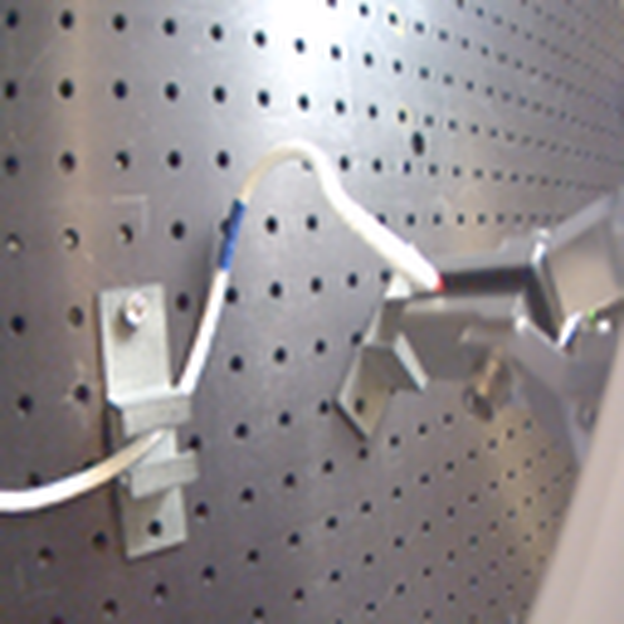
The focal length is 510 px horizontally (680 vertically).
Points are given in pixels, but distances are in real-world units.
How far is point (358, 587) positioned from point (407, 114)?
222 mm

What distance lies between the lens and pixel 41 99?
0.190m

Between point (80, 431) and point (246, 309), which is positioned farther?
point (246, 309)

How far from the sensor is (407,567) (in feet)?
1.023

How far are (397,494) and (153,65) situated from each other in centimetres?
23.0

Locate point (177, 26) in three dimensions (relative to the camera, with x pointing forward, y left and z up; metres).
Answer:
(0.226, 0.067, 0.105)

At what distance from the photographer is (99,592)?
20.3 cm

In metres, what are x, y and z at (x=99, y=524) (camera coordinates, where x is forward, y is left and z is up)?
(0.204, 0.095, -0.069)

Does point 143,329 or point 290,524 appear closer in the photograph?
point 143,329

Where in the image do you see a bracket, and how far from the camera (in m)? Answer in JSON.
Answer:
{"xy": [138, 402], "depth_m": 0.192}

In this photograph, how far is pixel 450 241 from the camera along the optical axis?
1.103 feet

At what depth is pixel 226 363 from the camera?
24.2 centimetres

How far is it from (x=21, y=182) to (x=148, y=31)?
0.260 ft

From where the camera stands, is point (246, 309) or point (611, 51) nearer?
point (246, 309)

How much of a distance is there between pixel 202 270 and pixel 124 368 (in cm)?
5.1

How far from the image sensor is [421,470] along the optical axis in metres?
0.319

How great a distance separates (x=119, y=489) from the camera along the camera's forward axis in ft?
0.677

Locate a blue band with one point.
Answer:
[226, 236]

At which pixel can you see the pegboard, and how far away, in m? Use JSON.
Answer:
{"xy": [270, 99], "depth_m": 0.257}

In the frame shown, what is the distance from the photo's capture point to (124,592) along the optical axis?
0.210 metres
